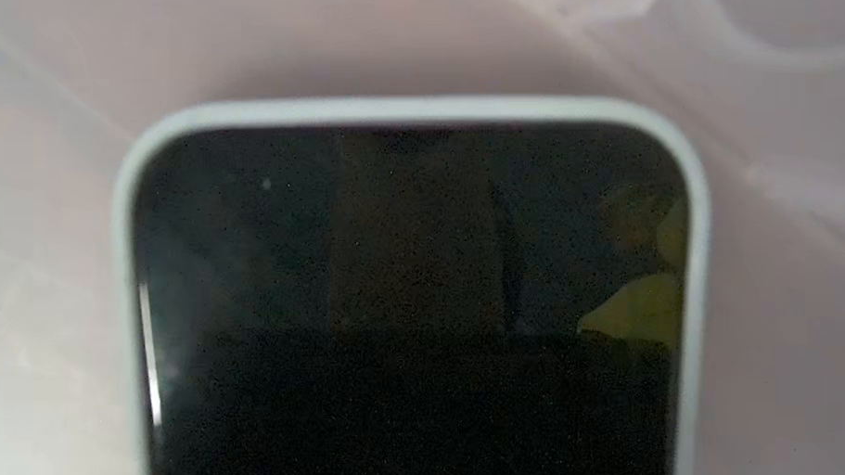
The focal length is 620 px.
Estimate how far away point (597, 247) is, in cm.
7.9
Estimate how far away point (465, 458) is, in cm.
8.2
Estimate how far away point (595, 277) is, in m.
0.079
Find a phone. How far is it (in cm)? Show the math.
Pixel: (418, 279)
Opposite edges: (141, 436), (691, 436)
Span in the image = 691 − 141 = 550 px
Real span ≈ 7.3 cm
Depth = focal length × real span ÷ span in the image = 620 × 7.3 ÷ 550 = 8.2 cm
